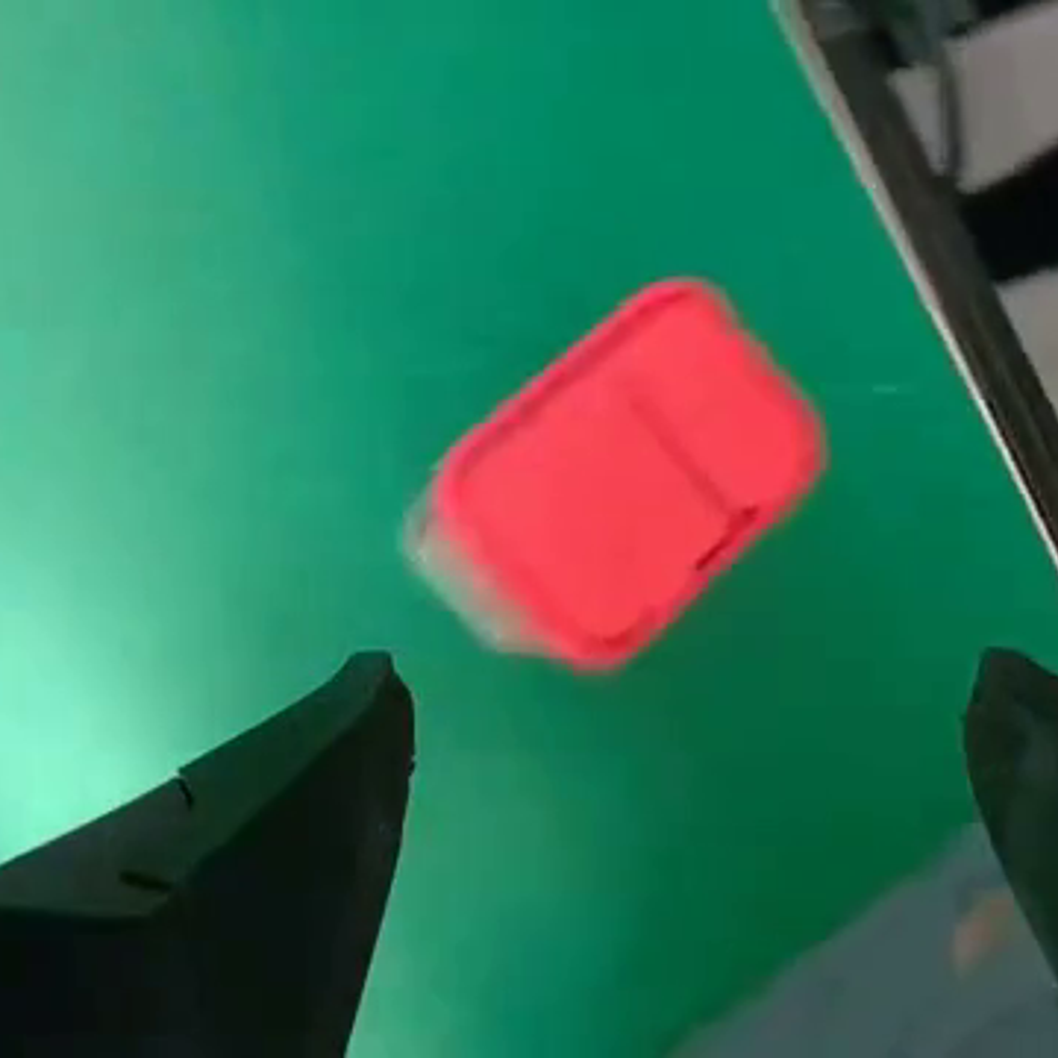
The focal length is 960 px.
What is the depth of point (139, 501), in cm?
21.9
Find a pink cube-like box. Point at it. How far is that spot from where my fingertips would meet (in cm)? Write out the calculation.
Where the fingertips would meet: at (687, 704), depth ≈ 11.0 cm
Pink cube-like box: at (618, 468), depth ≈ 16.5 cm
Forward = object depth − fingertip depth = 16.5 − 11.0 = 5.5 cm
Right of the fingertips ≈ -0.7 cm
Down from the fingertips ≈ -3.1 cm
Distance = √(forward² + right² + down²) = √(5.5² + (-0.7)² + (-3.1)²) = 6.4 cm
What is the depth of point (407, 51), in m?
0.246
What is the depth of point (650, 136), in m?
0.263
